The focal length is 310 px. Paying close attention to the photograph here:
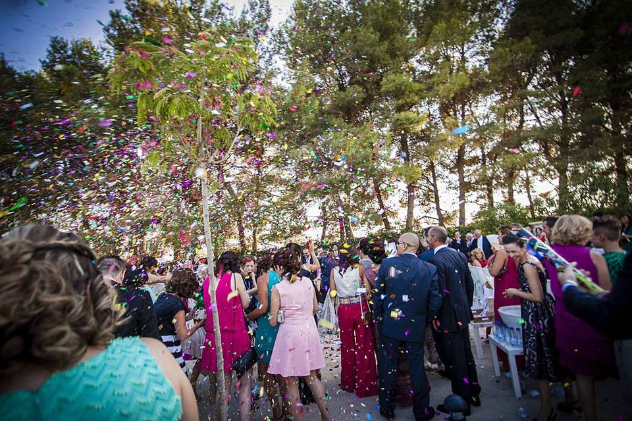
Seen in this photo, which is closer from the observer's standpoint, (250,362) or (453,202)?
(250,362)

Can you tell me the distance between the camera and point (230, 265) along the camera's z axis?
4.21m

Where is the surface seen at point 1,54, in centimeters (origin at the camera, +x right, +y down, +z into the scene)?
(-870, -431, 857)

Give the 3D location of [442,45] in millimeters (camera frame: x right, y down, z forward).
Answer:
(6676, -8687, 16312)

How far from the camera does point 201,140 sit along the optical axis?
13.1 ft

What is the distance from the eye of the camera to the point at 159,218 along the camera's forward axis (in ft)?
41.2

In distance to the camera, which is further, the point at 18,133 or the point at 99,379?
the point at 18,133

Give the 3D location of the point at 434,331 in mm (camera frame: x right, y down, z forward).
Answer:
(1686, 1724, 4395)

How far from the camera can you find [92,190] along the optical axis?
1052 centimetres

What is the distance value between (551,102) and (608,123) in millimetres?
2703

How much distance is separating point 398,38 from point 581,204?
11.6 metres

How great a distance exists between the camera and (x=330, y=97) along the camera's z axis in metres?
15.4

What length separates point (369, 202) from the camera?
19797 millimetres

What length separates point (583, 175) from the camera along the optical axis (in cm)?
1355

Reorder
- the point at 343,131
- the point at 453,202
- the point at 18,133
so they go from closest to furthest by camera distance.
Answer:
the point at 18,133
the point at 343,131
the point at 453,202

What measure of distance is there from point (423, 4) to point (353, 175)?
11824 millimetres

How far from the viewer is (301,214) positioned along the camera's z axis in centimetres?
1520

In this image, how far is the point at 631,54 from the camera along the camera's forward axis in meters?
13.6

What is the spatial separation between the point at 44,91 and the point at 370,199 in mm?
15650

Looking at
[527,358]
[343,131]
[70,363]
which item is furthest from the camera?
[343,131]

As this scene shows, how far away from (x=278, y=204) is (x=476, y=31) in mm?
14575

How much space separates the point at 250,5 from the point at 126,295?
17.4 meters

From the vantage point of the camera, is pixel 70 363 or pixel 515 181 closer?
pixel 70 363
